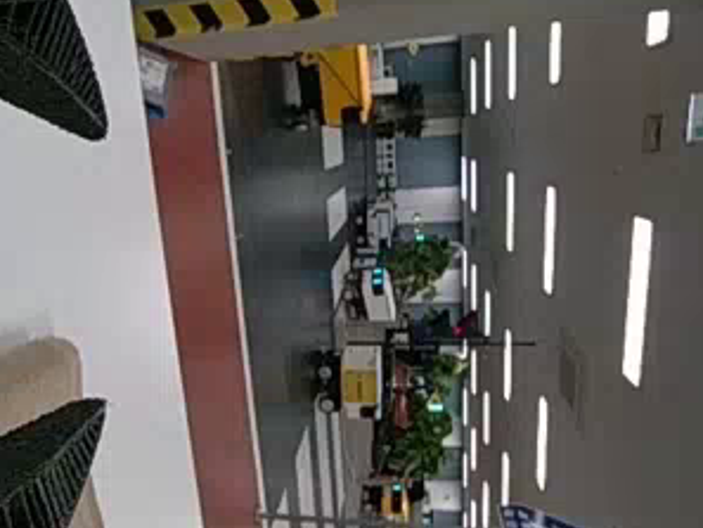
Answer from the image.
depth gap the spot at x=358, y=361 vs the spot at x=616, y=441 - 1.14 m
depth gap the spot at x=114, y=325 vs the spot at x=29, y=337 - 0.09 m
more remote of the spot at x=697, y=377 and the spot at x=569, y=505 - the spot at x=569, y=505
